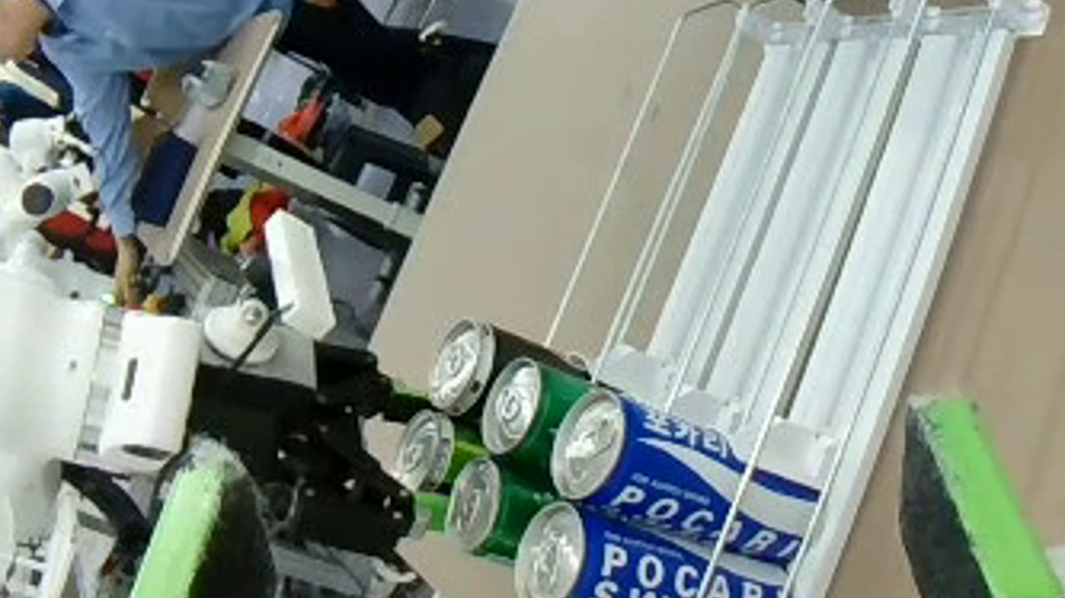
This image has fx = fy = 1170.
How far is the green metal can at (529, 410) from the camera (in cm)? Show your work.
True size: about 5.3 cm
Opposite edges: (507, 461), (550, 365)
Size in pixels = sqrt((550 - 507)^2 + (461 - 365)^2) = 105 px
Depth = focal length * true size / size in pixels = 1170 * 5.3 / 105 = 59.1 cm
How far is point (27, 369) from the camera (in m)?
0.511
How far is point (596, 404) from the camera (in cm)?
52.1
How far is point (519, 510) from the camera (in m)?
0.557
